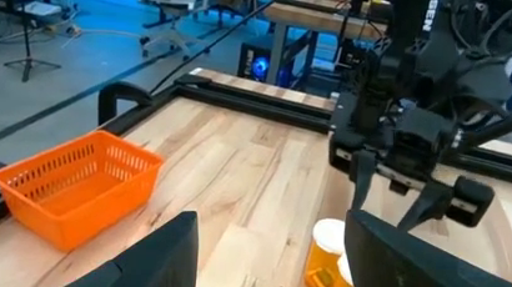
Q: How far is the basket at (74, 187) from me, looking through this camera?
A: around 49.2 cm
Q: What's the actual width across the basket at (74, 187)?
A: around 15.1 cm
